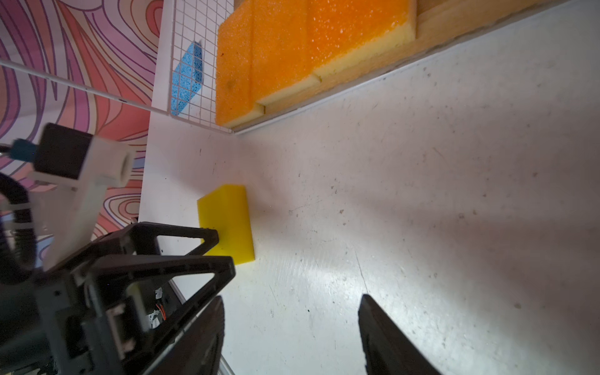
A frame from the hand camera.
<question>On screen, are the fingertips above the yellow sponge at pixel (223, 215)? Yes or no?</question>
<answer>no</answer>
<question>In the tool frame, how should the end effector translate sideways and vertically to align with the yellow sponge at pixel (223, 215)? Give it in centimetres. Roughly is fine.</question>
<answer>7 centimeters to the left, 5 centimeters down</answer>
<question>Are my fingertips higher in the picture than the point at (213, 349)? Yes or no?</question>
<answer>yes</answer>
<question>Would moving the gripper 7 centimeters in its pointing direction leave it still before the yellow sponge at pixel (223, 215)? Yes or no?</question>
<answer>yes</answer>
